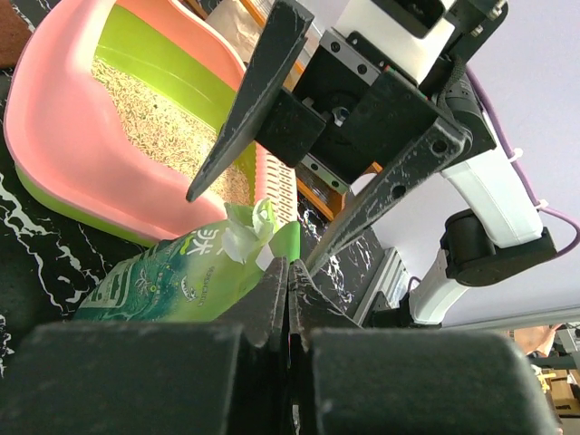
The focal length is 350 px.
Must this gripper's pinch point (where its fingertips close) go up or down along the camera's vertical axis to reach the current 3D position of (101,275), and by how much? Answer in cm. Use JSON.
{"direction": "down", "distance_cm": 3.9}

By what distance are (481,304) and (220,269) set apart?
0.957m

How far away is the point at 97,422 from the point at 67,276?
1.267 feet

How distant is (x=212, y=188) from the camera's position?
516 mm

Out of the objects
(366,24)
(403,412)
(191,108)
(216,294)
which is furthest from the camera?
(191,108)

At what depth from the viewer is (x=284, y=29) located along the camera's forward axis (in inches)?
7.49

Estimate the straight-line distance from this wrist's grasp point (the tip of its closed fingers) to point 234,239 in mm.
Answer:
101

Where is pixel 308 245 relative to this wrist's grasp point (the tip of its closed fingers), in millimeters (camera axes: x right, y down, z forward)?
(36, 28, 549)

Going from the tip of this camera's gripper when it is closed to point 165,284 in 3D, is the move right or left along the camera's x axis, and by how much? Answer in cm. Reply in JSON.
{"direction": "left", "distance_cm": 9.7}

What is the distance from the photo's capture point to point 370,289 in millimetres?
842

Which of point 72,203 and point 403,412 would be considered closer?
point 403,412

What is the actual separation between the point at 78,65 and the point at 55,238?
0.578ft

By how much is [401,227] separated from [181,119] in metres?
0.692

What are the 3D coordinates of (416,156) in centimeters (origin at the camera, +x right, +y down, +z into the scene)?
(6.9, -3.6, 19.5)

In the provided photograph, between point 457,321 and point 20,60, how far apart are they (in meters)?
1.120

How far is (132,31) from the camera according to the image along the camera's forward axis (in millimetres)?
439

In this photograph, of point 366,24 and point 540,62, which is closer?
point 366,24

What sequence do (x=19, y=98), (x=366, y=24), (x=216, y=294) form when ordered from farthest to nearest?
(x=19, y=98) > (x=216, y=294) > (x=366, y=24)

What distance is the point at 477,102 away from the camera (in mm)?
295

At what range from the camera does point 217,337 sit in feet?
0.109

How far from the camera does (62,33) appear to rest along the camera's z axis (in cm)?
30.6

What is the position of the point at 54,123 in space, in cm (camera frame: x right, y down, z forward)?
(-18.4, -7.6, 27.2)

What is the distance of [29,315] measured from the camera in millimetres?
316

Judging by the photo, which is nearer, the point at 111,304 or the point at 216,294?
the point at 216,294

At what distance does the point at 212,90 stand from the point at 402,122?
0.393 meters

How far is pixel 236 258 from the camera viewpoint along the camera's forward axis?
0.238 m

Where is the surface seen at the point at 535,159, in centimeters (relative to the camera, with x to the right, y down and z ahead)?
(52.1, -13.0, 74.7)
